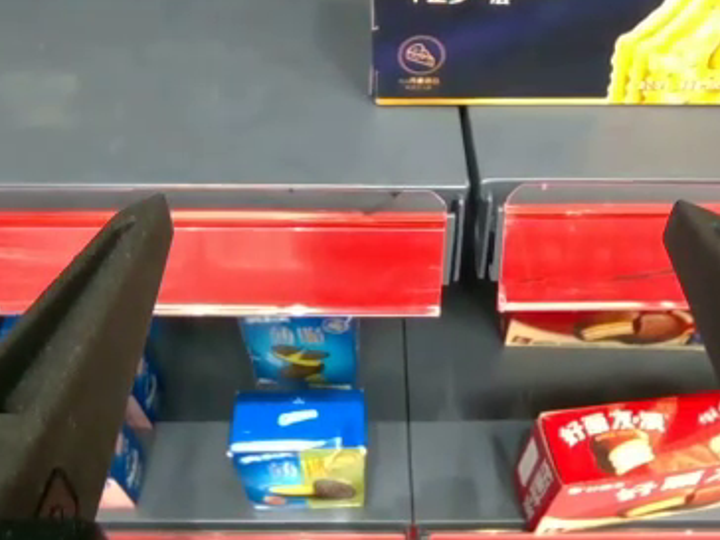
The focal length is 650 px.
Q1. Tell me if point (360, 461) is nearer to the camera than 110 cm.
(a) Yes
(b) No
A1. (a)

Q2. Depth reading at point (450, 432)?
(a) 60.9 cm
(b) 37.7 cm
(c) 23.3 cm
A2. (a)

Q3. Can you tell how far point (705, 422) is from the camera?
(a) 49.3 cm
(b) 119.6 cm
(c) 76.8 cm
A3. (a)

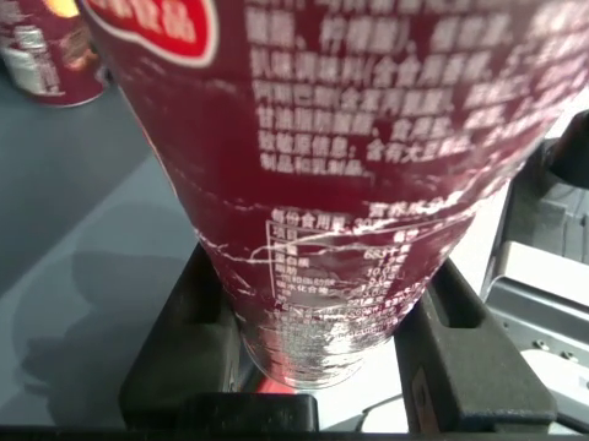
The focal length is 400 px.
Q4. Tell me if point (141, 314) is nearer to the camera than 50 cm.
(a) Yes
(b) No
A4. (a)

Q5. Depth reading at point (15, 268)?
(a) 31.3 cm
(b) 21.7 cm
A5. (b)

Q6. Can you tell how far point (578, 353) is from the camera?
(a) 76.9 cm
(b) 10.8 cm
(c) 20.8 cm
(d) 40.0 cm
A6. (d)

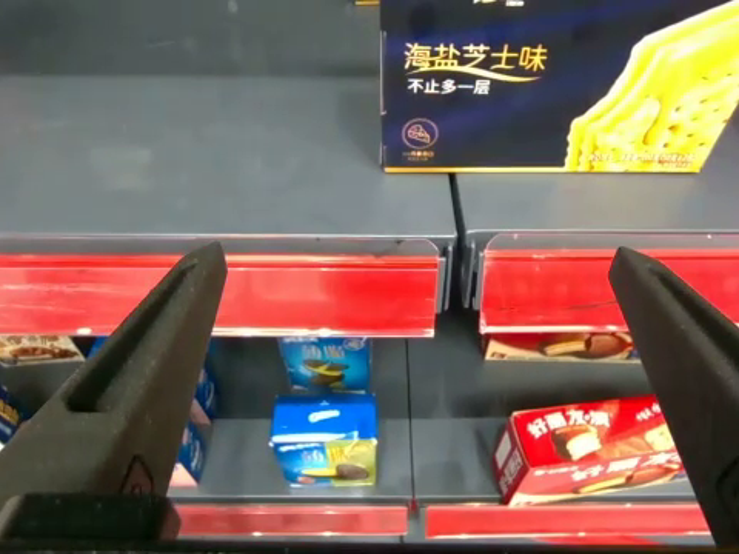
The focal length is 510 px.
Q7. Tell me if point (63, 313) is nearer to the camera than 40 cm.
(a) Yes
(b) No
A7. (a)

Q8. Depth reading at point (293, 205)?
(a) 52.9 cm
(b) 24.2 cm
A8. (b)

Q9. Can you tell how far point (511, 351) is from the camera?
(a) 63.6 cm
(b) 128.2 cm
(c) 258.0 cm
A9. (a)

